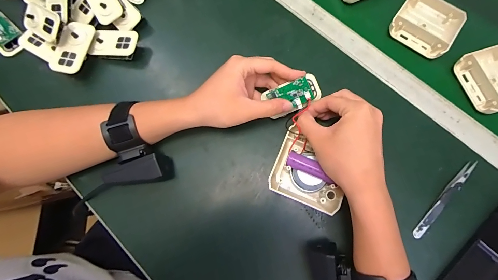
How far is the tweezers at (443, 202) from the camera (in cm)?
32.8
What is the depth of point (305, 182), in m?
0.301
